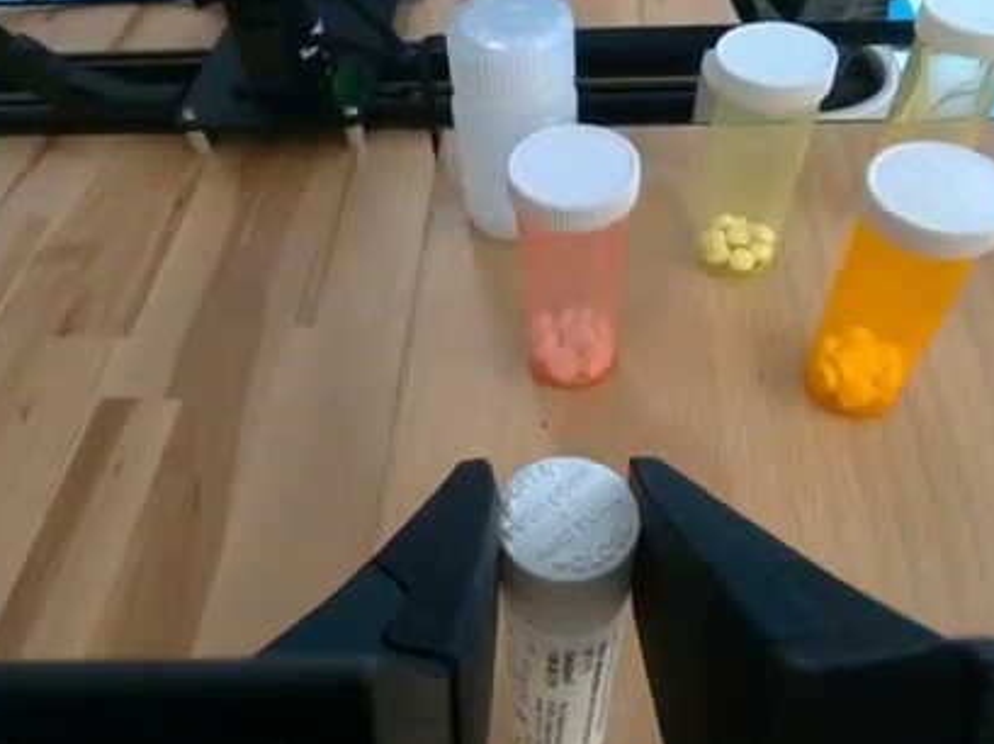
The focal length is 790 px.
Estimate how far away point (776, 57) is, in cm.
17.5
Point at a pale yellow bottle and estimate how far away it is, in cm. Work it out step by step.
Position in the image: (764, 149)
Edges: (702, 261), (784, 22)
Size in the image = √((784 - 702)² + (261 - 22)²) = 253 px
True size ≈ 6.5 cm
Distance = focal length × true size / size in the image = 790 × 6.5 / 253 = 20.3 cm
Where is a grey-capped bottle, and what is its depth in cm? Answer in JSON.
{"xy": [562, 589], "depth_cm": 9.3}
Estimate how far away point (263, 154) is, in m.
0.513
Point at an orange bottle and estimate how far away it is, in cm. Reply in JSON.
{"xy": [902, 278], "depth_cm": 15.1}
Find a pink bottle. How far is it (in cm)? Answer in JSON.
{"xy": [574, 258], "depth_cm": 16.2}
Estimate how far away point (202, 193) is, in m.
0.493
